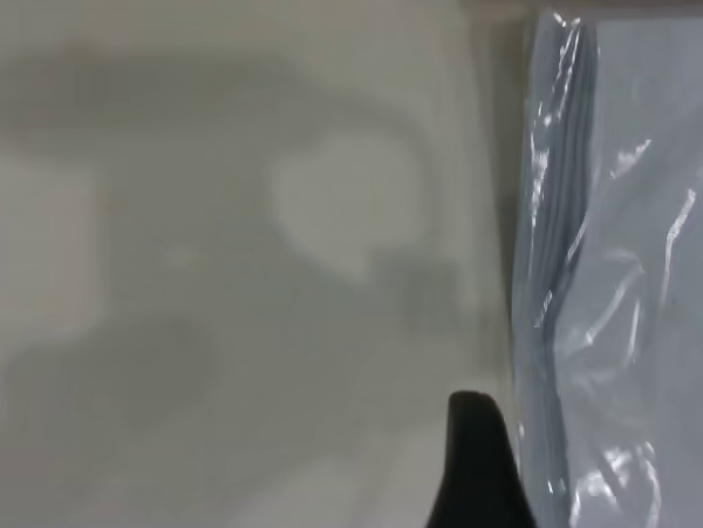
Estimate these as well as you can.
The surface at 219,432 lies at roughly 9.0 in from the camera.
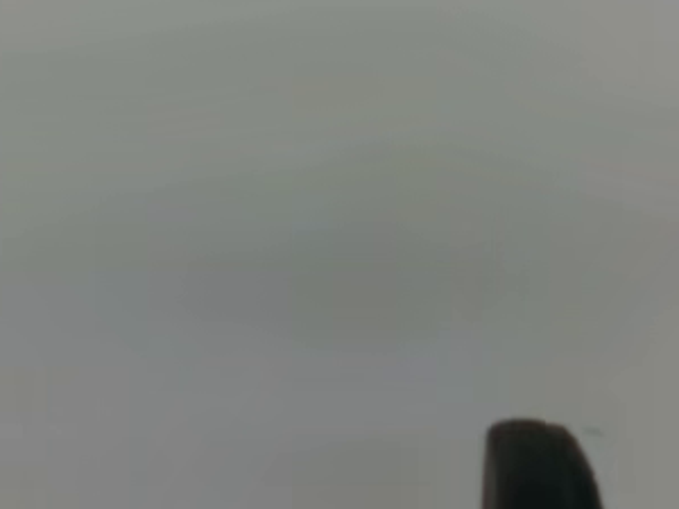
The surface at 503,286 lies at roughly 19.7 in from the camera.
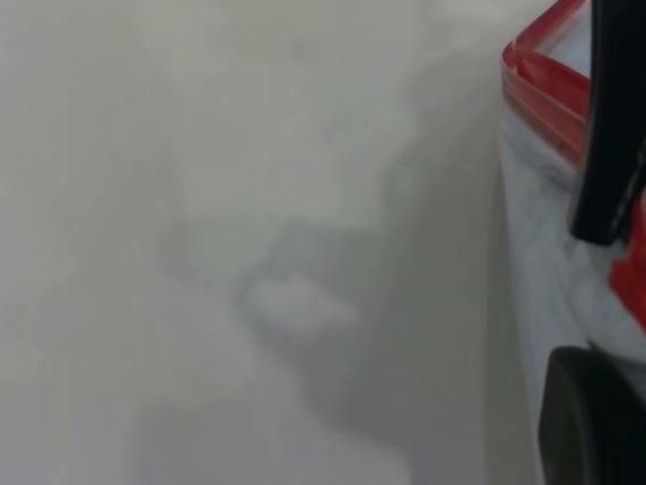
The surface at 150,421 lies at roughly 8.9 in from the camera.
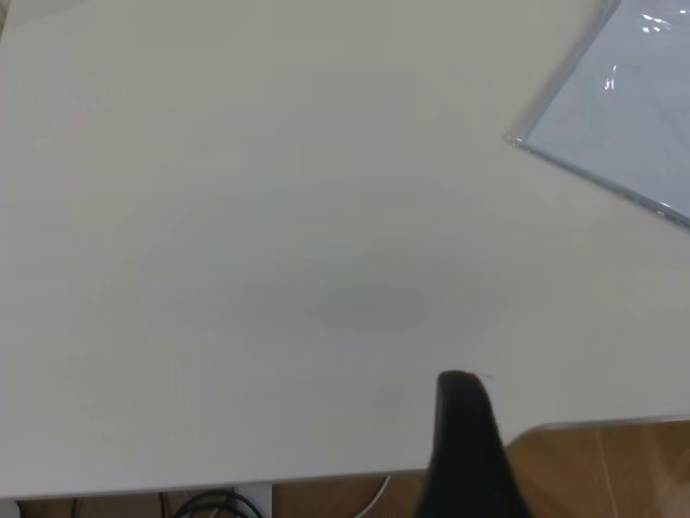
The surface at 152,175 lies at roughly 21.8 in from the camera.
